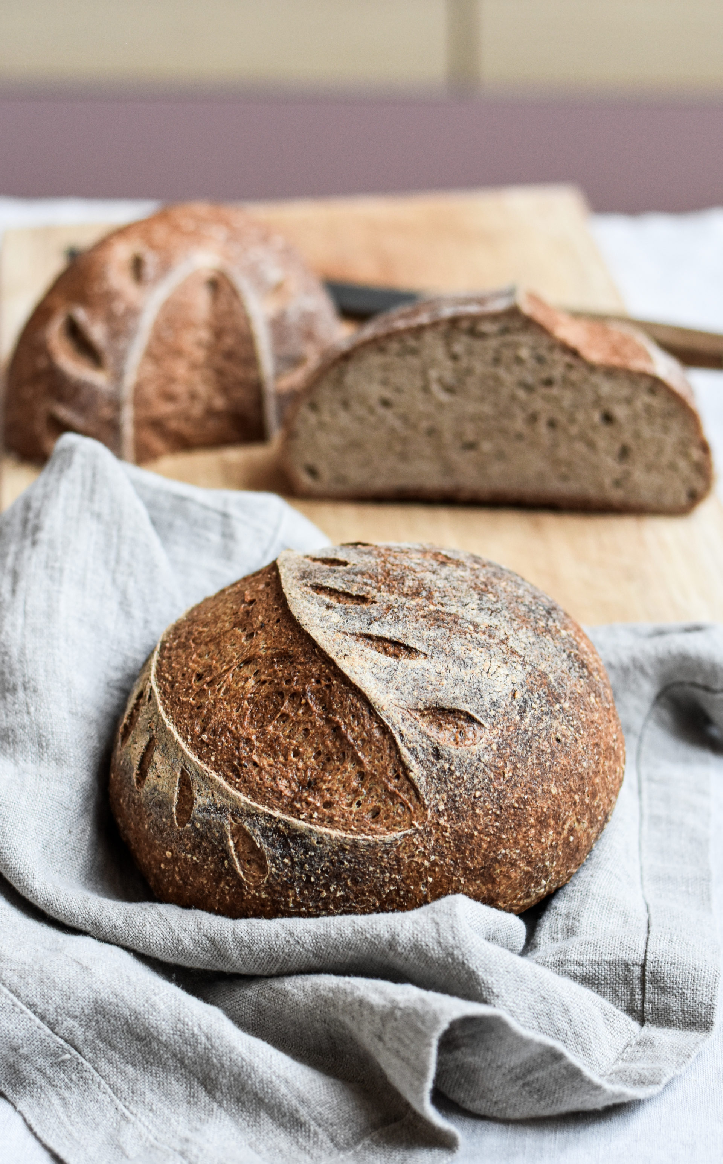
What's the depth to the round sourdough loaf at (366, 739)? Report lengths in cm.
Roughly 71.6 cm.

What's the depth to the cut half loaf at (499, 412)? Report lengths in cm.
Roughly 102.2 cm.

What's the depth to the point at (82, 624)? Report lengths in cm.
Roughly 80.1 cm.

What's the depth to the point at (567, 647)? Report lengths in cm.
Roughly 75.5 cm.

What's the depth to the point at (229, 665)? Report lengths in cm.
Roughly 74.2 cm.

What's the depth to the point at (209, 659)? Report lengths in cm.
Roughly 74.8 cm.

